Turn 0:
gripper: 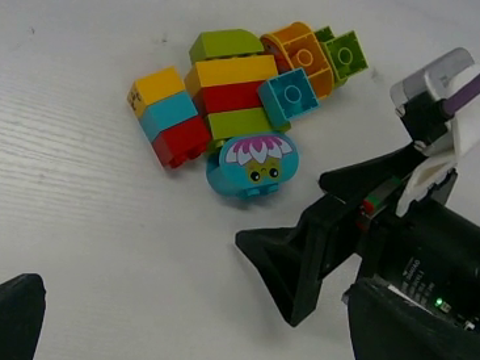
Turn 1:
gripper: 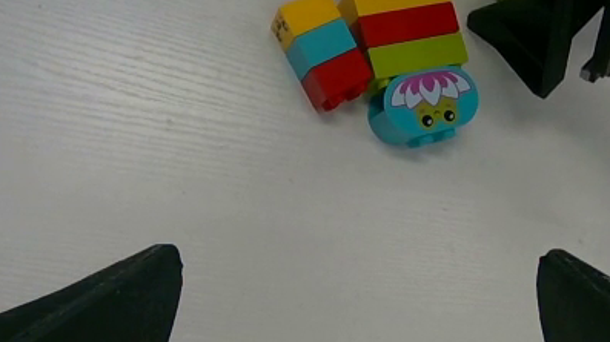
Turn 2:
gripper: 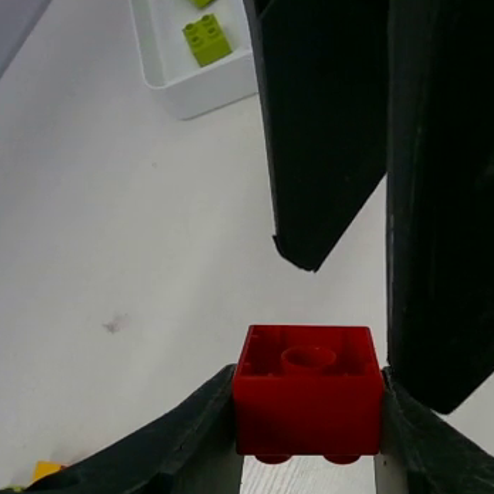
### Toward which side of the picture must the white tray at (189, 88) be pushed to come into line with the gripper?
Right.

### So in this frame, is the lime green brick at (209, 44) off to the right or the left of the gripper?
Left.

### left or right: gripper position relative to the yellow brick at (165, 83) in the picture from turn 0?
Right.

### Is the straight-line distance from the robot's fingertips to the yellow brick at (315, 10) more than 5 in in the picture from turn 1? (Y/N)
Y.

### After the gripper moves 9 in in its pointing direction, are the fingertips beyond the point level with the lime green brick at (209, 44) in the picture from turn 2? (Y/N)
N.

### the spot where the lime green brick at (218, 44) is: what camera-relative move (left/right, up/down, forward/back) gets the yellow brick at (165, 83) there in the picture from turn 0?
1.4 in to the right; 1.3 in up; 0.6 in forward.

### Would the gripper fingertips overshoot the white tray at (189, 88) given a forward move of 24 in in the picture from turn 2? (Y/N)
Y.

